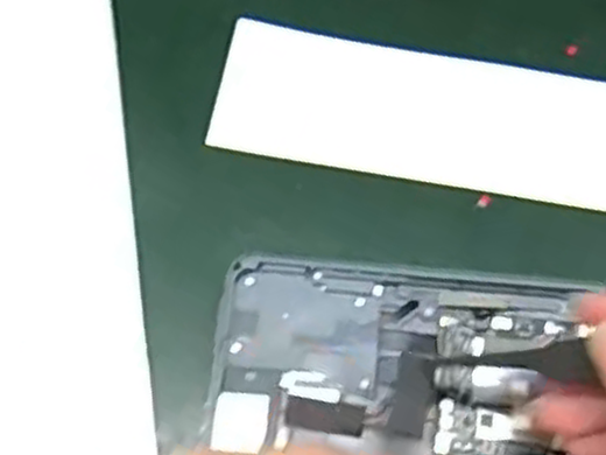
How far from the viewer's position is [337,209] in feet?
1.091

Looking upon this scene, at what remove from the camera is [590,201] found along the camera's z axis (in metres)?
0.327

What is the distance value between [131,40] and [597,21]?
19.1 cm

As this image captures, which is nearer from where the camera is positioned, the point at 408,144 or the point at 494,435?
the point at 494,435

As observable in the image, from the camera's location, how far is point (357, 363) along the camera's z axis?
28.2 cm

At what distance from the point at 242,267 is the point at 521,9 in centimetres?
16.5

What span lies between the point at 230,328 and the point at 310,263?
0.110ft

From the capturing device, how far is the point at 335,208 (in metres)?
0.332

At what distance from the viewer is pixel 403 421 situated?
0.253 m

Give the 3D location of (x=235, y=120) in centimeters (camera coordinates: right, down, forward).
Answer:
(-2.6, -4.2, 34.3)

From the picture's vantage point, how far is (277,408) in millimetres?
278

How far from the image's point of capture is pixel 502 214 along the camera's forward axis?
12.93 inches

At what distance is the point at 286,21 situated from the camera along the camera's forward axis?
0.363 m

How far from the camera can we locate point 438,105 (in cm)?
34.7

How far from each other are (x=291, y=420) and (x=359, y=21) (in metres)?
0.172

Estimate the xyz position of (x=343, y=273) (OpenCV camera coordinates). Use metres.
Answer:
(0.013, 0.015, 0.291)

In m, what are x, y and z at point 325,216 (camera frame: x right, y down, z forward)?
(0.009, -0.004, 0.331)

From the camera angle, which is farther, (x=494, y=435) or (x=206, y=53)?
(x=206, y=53)

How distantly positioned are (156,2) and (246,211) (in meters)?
0.099

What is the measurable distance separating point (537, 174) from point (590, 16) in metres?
0.077

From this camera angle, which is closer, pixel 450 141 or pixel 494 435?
pixel 494 435
